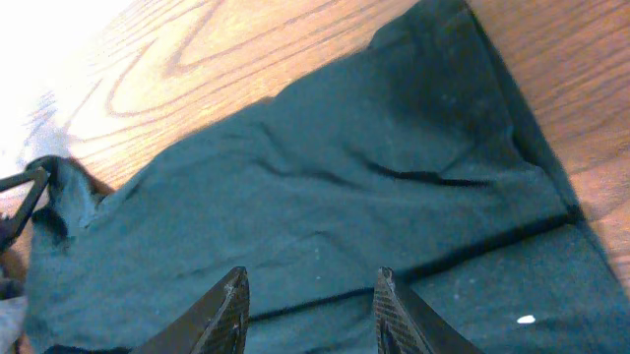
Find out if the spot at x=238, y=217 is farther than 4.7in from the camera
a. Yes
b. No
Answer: a
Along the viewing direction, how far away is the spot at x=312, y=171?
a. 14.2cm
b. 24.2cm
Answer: b
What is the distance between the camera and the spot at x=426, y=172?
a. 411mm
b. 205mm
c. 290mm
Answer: b
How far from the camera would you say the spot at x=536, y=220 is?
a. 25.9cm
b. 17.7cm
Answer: b
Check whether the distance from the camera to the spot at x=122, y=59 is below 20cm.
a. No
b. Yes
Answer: a
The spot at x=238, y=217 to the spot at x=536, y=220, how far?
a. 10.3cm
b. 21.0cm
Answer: b
